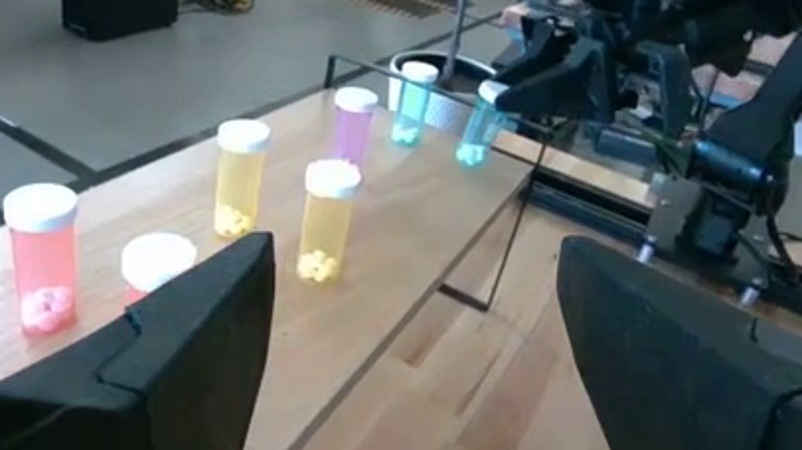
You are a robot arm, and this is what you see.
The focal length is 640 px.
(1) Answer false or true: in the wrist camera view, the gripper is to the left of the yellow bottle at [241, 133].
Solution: false
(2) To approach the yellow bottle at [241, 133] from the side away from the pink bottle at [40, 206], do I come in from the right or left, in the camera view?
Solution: right
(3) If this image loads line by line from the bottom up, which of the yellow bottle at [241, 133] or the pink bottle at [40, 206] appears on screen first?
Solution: the pink bottle
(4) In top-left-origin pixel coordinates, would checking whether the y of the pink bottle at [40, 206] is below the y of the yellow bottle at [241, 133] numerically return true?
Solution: no
